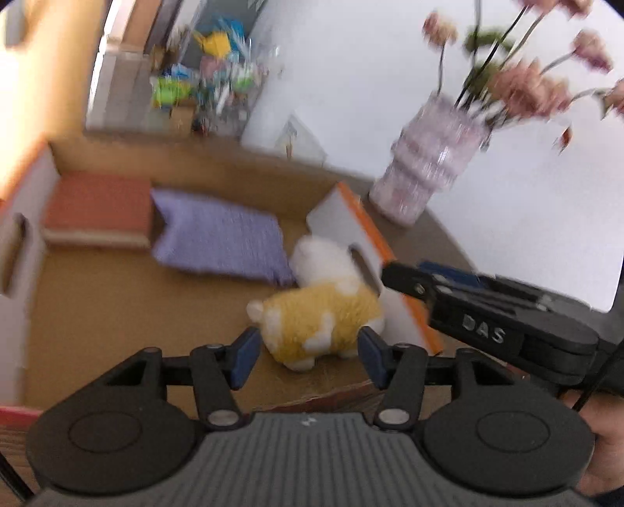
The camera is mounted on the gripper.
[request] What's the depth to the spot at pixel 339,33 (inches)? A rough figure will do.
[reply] 41
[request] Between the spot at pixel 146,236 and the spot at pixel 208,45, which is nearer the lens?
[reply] spot at pixel 146,236
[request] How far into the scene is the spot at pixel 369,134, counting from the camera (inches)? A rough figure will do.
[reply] 36
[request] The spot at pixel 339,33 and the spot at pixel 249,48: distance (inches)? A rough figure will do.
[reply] 53
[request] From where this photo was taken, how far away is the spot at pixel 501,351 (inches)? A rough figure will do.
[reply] 4
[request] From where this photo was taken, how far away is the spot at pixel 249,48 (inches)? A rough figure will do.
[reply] 77
